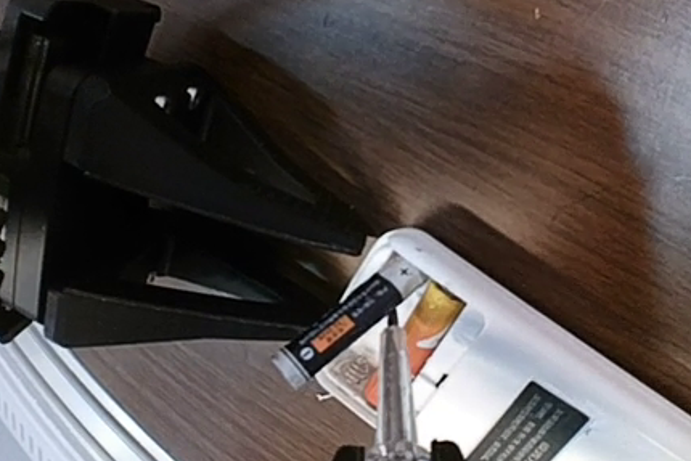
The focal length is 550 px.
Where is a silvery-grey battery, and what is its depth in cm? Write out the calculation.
Pixel: (378, 296)
Endpoints: (283, 374), (412, 266)
Apparent size = sqrt((412 - 283)**2 + (374 - 266)**2) = 168 px
Physical size ~ 4.2 cm
Distance = focal length * physical size / apparent size = 550 * 4.2 / 168 = 13.8 cm
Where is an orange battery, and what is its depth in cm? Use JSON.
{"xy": [439, 309], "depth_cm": 12.7}
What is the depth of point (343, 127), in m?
0.154
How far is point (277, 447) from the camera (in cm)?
17.8
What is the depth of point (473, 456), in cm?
12.1
